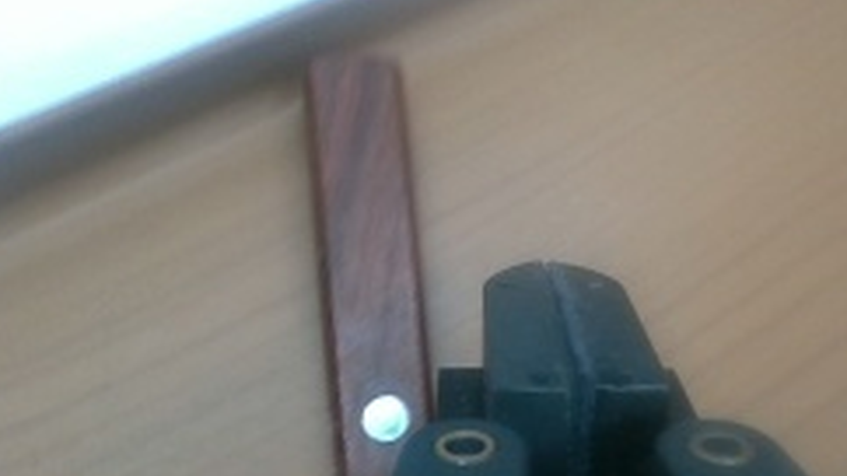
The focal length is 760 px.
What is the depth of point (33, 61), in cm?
13.3
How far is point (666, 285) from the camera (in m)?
0.132
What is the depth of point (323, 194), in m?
0.107
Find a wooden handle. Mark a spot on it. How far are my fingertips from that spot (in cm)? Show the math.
Where the fingertips would meet: at (533, 369), depth: about 11.4 cm
Wooden handle: at (365, 302), depth: about 9.8 cm
Ahead = object depth - fingertip depth = 9.8 - 11.4 = -1.6 cm
Right of the fingertips: about -2.3 cm
Down from the fingertips: about -1.0 cm
Total distance = sqrt(ahead^2 + right^2 + down^2) = sqrt((-1.6)^2 + (-2.3)^2 + (-1.0)^2) = 3.0 cm
